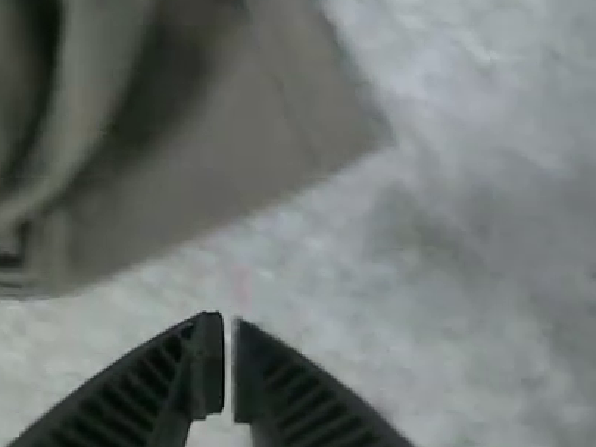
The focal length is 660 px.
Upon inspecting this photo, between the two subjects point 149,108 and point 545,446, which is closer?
point 149,108

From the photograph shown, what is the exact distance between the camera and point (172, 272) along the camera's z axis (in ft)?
0.666

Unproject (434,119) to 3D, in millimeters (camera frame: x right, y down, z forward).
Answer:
(42, -32, 204)

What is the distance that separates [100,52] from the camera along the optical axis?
176 millimetres

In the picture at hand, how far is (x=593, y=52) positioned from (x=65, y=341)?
0.184m

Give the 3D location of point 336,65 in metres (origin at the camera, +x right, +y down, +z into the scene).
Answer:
(0.011, -0.047, 0.199)

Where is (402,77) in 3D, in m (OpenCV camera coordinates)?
(0.031, -0.044, 0.201)

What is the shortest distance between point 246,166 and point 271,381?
0.322ft

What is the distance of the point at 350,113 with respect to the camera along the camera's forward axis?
0.660 ft

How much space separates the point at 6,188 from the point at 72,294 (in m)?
0.037

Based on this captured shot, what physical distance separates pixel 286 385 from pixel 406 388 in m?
0.115

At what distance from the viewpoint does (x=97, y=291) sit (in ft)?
0.662

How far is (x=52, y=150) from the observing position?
18.8cm

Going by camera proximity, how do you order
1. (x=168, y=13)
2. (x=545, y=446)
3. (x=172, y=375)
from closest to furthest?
(x=172, y=375) → (x=168, y=13) → (x=545, y=446)

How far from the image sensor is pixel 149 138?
0.643 ft

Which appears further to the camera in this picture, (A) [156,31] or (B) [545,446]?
(B) [545,446]

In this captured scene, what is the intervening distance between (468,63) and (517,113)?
2.2 centimetres

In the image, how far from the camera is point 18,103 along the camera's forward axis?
0.184 m

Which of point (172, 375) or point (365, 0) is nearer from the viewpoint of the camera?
point (172, 375)

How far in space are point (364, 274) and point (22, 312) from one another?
0.348 ft

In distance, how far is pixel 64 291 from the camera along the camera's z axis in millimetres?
201

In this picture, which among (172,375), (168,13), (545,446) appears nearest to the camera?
(172,375)

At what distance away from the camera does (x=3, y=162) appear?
0.614 feet
